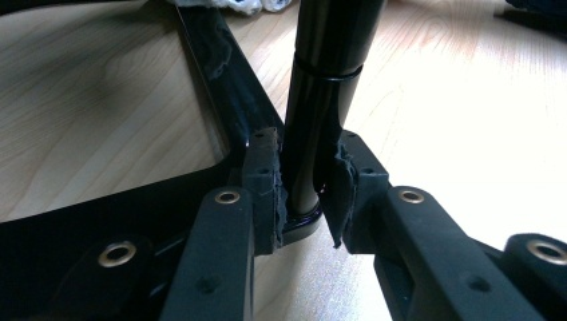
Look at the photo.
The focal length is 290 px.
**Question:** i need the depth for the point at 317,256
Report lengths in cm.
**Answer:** 11.8 cm

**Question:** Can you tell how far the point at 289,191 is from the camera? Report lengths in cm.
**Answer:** 9.9 cm

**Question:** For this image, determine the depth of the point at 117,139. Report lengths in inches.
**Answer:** 5.7 in

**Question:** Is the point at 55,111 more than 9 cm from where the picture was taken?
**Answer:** Yep

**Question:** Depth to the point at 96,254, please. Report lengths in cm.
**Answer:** 5.8 cm

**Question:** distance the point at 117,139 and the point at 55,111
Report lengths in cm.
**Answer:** 4.1 cm

